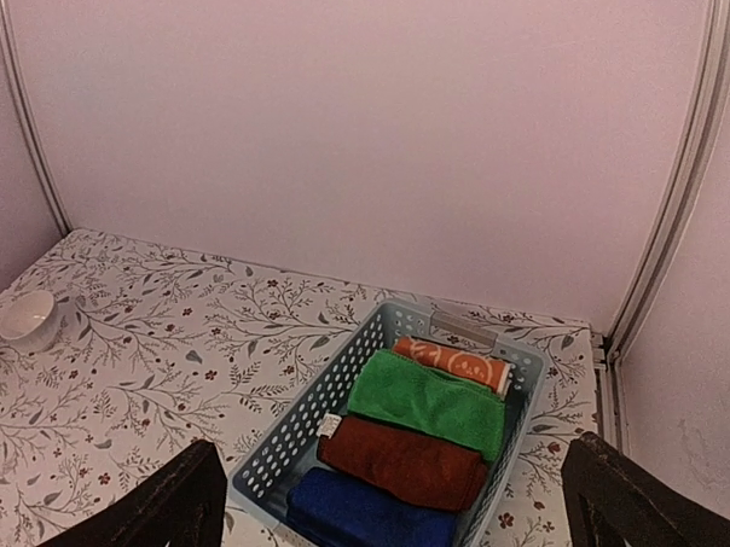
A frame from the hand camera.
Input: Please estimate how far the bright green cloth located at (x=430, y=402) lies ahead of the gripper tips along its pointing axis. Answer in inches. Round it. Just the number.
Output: 9
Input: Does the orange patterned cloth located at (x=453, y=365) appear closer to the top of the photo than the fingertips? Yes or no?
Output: yes
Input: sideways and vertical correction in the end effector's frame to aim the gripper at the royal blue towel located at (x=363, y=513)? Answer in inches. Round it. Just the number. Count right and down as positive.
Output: -1, 10
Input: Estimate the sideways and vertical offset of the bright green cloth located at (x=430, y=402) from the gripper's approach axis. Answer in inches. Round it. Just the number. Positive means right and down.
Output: 2, 8
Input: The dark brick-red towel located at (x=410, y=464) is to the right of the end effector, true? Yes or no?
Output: yes
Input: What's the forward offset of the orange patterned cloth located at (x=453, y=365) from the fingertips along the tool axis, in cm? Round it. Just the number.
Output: 28
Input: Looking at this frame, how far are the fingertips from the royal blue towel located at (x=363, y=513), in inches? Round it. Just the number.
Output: 11
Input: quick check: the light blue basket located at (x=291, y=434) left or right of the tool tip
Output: left
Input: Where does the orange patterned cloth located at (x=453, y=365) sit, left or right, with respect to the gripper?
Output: right
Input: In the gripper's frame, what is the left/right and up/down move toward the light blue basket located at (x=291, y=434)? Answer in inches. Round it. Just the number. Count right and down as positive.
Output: -4, 9
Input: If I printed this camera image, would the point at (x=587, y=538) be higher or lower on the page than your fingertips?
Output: lower
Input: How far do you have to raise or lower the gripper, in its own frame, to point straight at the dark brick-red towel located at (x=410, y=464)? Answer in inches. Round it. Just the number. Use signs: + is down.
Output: 9
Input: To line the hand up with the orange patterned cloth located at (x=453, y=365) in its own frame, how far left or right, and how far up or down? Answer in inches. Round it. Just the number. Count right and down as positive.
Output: 3, 8
